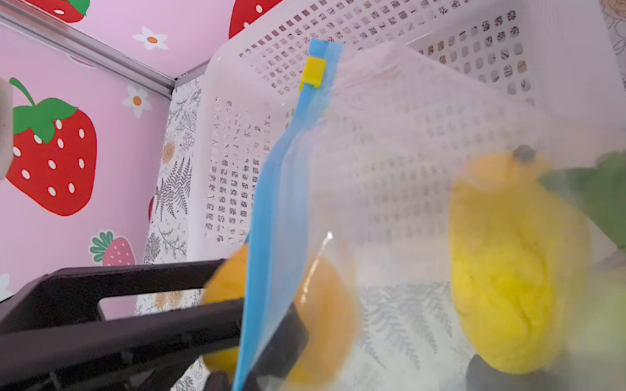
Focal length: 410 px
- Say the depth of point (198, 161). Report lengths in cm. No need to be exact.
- 45 cm
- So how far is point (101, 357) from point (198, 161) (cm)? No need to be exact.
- 37 cm
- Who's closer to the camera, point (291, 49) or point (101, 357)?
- point (101, 357)
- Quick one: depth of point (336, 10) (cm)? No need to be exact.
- 41 cm
